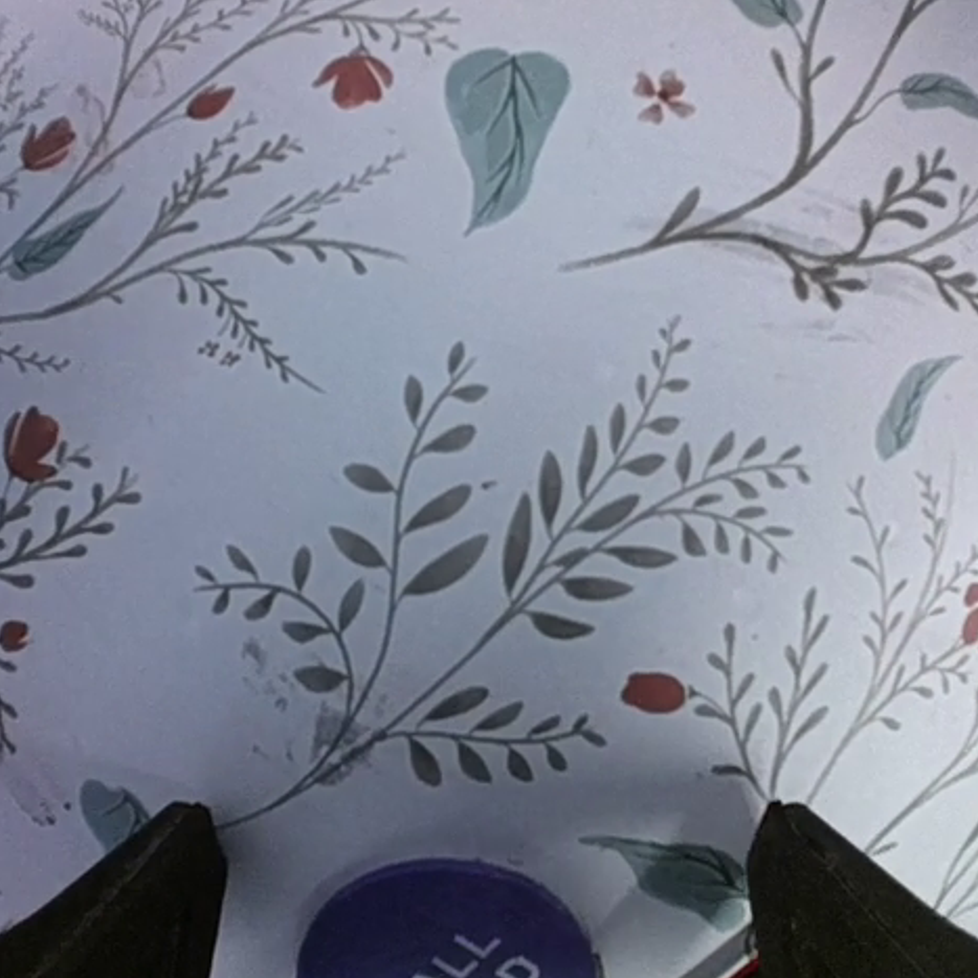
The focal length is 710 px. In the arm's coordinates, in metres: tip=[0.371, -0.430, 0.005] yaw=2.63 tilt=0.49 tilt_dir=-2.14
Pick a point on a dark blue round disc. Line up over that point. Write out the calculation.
Dark blue round disc: pixel (440, 928)
Spot straight below the gripper: (486, 843)
Gap right in the picture ≈ -0.007 m
Gap up in the picture ≈ -0.013 m
Picture right, in the arm's axes = (cos(yaw), sin(yaw)) = (cos(2.63), sin(2.63)) = (-0.872, 0.490)
Picture up, in the arm's axes = (-sin(yaw), cos(yaw)) = (-0.490, -0.872)
Move = gap right * picture right + gap up * picture up = -0.007 * (-0.872, 0.490) + (-0.013) * (-0.490, -0.872) = (0.012, 0.008) m
New position = tip + move = (0.371, -0.430) + (0.012, 0.008) = (0.383, -0.422) m
Length of the move = sqrt(0.012^2 + 0.008^2) = 0.014 m
Lined up already (within 0.02 m)? 0.014 < 0.02, so yes
